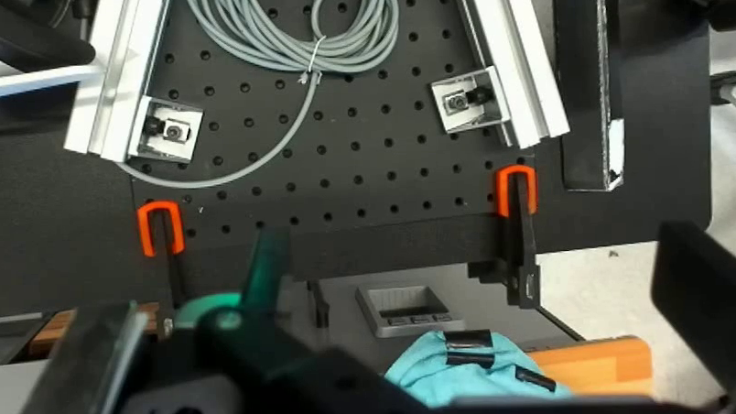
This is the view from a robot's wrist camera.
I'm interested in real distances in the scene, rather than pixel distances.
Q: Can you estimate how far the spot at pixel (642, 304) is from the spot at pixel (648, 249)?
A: 108 mm
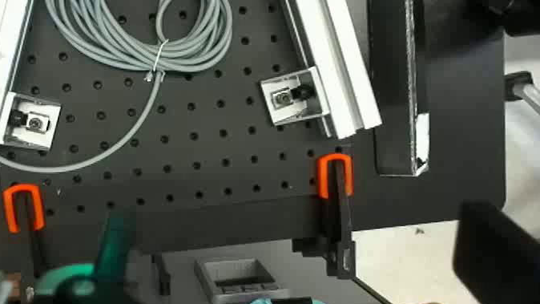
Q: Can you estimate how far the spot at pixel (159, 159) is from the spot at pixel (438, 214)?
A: 284 mm
